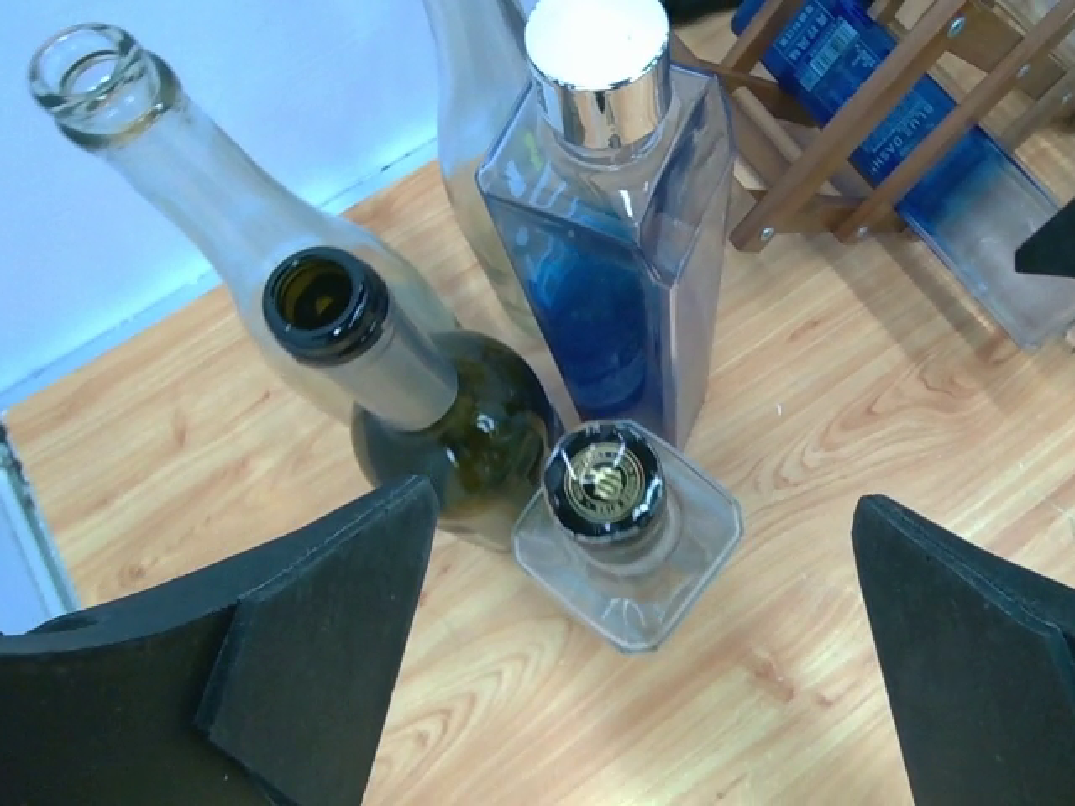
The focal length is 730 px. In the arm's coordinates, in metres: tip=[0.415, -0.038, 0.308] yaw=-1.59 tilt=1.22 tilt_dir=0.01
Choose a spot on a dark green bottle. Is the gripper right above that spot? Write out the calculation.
Dark green bottle: pixel (424, 387)
Where the gripper would land: (646, 516)
Error right in the picture: about -0.069 m
Error up in the picture: about 0.045 m
Picture right, in the arm's axes = (cos(yaw), sin(yaw)) = (cos(-1.59), sin(-1.59)) = (-0.019, -1.000)
Picture up, in the arm's axes = (-sin(yaw), cos(yaw)) = (1.000, -0.019)
Move = error right * picture right + error up * picture up = -0.069 * (-0.019, -1.000) + 0.045 * (1.000, -0.019) = (0.046, 0.068) m
New position = tip + move = (0.415, -0.038) + (0.046, 0.068) = (0.461, 0.030) m
Length of the move = sqrt(0.046^2 + 0.068^2) = 0.082 m
Lined up (within 0.02 m)? 0.082 >= 0.02, so no
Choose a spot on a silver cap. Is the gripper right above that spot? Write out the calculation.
Silver cap: pixel (605, 84)
Where the gripper would land: (646, 516)
Error right in the picture: about -0.008 m
Error up in the picture: about 0.090 m
Picture right, in the arm's axes = (cos(yaw), sin(yaw)) = (cos(-1.59), sin(-1.59)) = (-0.019, -1.000)
Picture up, in the arm's axes = (-sin(yaw), cos(yaw)) = (1.000, -0.019)
Move = error right * picture right + error up * picture up = -0.008 * (-0.019, -1.000) + 0.090 * (1.000, -0.019) = (0.090, 0.006) m
New position = tip + move = (0.415, -0.038) + (0.090, 0.006) = (0.505, -0.032) m
Length of the move = sqrt(0.090^2 + 0.006^2) = 0.090 m
Lined up (within 0.02 m)? 0.090 >= 0.02, so no
